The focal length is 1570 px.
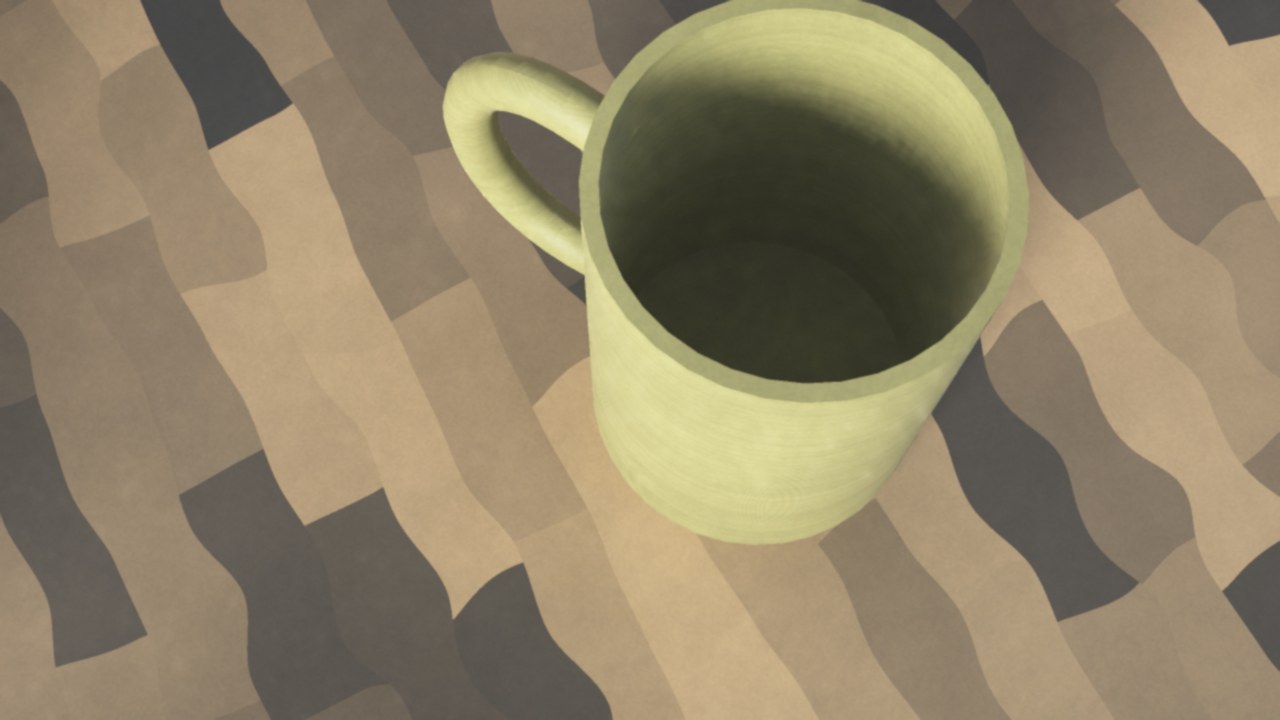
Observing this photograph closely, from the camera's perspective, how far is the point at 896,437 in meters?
0.27

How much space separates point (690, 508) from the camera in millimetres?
308

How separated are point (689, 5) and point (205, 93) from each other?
0.11m

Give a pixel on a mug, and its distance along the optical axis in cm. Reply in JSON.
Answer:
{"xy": [766, 247], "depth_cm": 34.2}

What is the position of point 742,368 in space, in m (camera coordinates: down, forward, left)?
(0.002, 0.333, -0.022)

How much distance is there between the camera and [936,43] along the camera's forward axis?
0.819 ft

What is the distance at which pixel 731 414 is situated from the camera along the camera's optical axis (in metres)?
0.24

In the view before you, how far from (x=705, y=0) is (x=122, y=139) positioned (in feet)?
0.45

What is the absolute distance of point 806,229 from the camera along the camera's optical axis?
331mm

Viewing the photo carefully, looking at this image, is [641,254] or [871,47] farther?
[641,254]

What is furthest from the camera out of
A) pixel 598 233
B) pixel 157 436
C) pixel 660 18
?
pixel 660 18

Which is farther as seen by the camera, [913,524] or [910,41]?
[913,524]

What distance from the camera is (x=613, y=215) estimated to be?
10.94 inches

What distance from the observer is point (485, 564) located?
32.3 centimetres

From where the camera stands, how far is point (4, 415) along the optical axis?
33.2 centimetres

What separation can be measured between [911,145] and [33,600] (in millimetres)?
196

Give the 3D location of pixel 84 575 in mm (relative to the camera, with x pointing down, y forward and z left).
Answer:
(44, 322, 114)

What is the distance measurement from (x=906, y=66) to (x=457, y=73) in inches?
3.07
